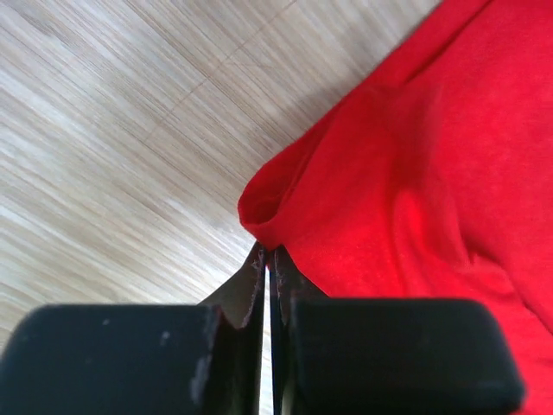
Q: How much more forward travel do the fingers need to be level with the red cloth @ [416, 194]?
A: Around 1.2 in
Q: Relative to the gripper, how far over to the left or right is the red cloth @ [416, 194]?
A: 2.8 in right
